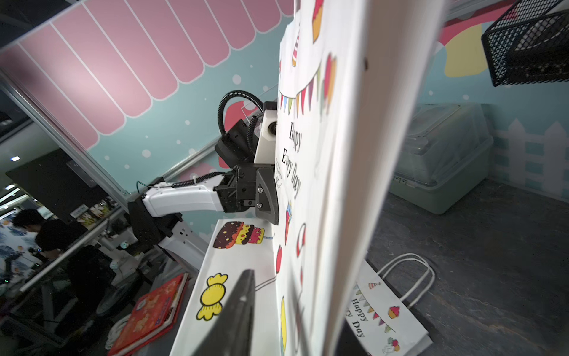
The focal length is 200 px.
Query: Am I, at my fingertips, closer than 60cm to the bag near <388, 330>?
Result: yep
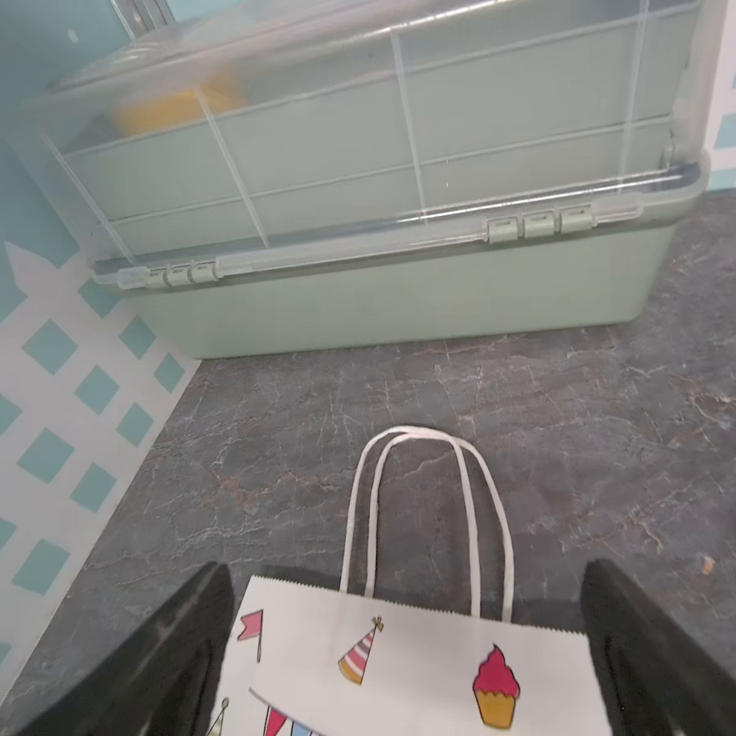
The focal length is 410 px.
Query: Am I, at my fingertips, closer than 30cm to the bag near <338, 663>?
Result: yep
